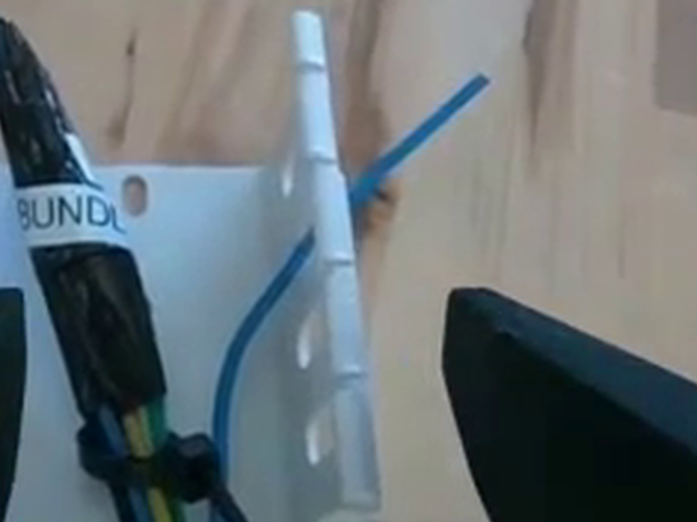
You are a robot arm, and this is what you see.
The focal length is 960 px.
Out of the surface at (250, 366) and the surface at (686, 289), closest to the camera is the surface at (250, 366).
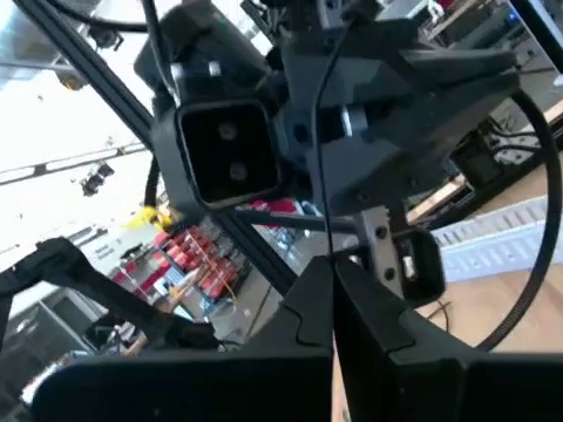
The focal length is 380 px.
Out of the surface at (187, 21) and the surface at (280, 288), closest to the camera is the surface at (187, 21).
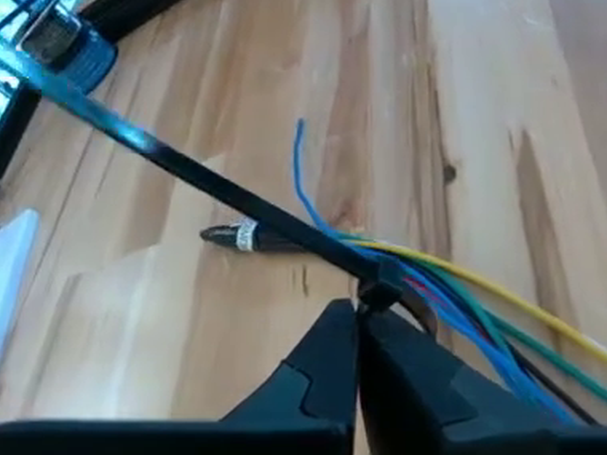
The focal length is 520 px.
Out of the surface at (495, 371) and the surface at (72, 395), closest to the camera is the surface at (495, 371).
